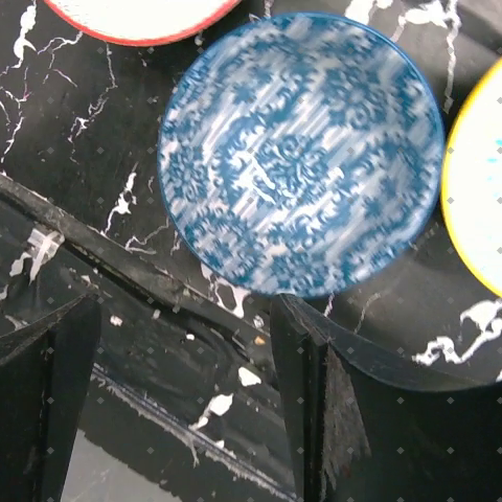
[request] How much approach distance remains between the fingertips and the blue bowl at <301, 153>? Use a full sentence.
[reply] The gripper's remaining advance to be level with the blue bowl at <301, 153> is 9.5 centimetres.
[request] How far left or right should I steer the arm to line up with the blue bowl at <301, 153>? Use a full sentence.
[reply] Measured sideways from the fingers, the position of the blue bowl at <301, 153> is 5.9 centimetres right.
